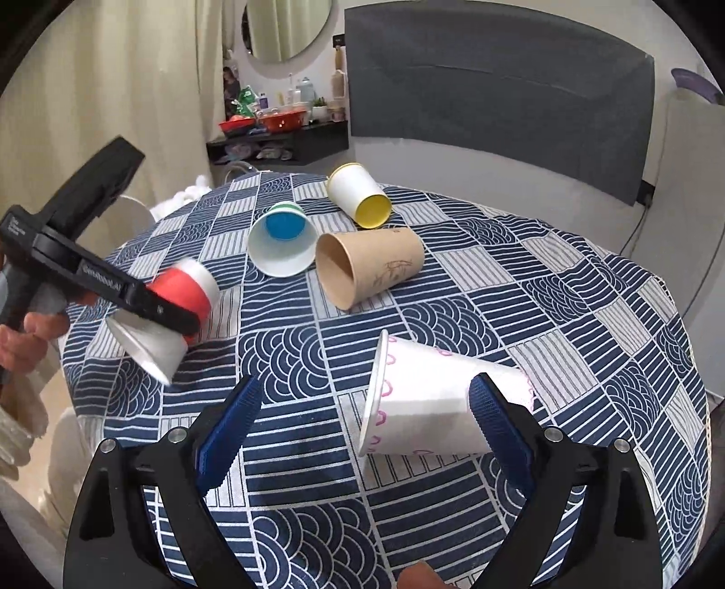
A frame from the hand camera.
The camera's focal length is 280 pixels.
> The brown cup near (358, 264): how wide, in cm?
5.6 cm
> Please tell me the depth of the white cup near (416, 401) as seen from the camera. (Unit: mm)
120 mm
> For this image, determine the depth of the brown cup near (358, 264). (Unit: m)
0.215 m
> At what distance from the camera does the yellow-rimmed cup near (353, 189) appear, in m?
0.350 m
